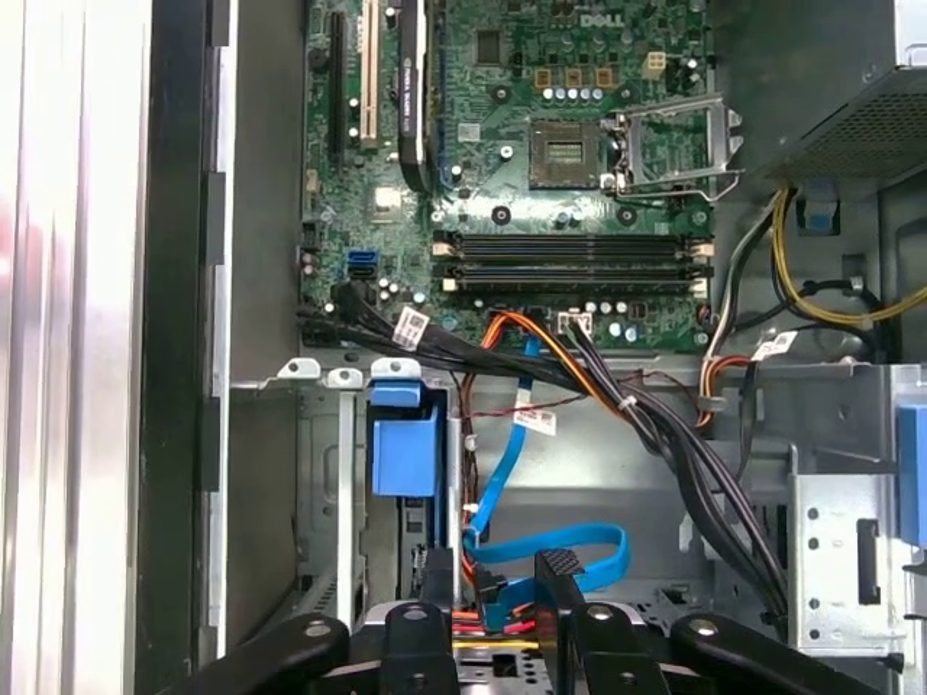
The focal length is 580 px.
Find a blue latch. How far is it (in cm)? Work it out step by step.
Pixel: (913, 416)
Endpoints: (911, 404), (911, 543)
Size in the image = 543 - 404 = 139 px
Real size ≈ 4.5 cm
Distance = focal length × real size / size in the image = 580 × 4.5 / 139 = 18.8 cm
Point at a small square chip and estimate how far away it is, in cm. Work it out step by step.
Pixel: (565, 145)
Endpoints: (529, 154), (597, 154)
Size in the image = 597 - 529 = 68 px
Real size ≈ 4.1 cm
Distance = focal length × real size / size in the image = 580 × 4.1 / 68 = 35.0 cm
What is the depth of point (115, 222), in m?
0.370
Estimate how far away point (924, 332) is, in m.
0.306
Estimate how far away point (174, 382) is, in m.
0.185
